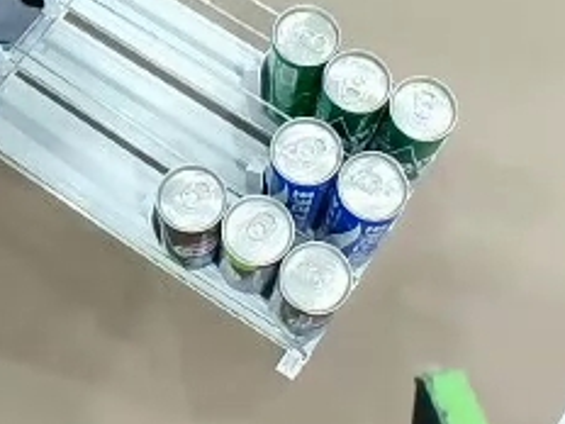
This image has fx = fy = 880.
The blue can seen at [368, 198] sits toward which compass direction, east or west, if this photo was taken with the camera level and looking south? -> west
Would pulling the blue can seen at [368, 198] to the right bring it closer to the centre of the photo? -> no
